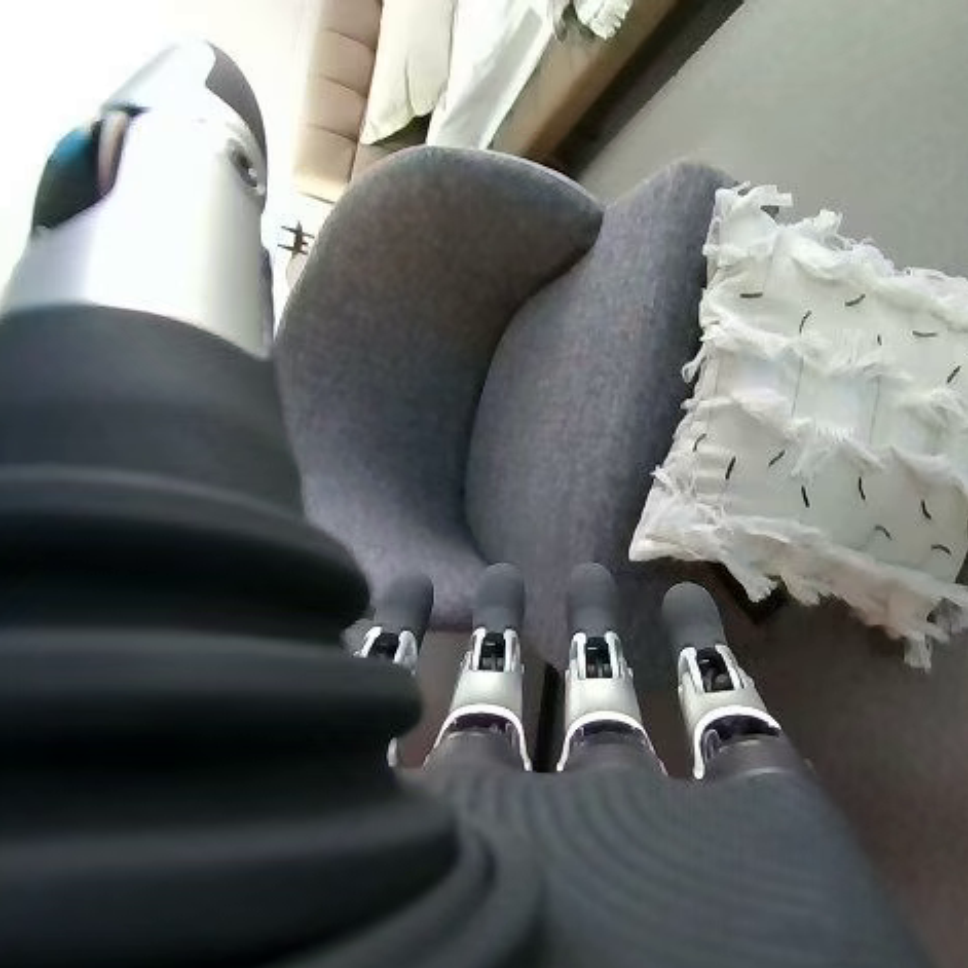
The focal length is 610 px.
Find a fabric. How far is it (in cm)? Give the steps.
Position in the image: (845, 430)
Opposite edges: (793, 596), (903, 271)
Apparent span = √((903 - 793)² + (596 - 271)²) = 343 px
True span ≈ 34.8 cm
Distance = focal length × true span / apparent span = 610 × 34.8 / 343 = 61.9 cm
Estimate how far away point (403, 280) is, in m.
1.046
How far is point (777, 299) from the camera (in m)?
0.594
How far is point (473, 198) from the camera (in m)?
0.836
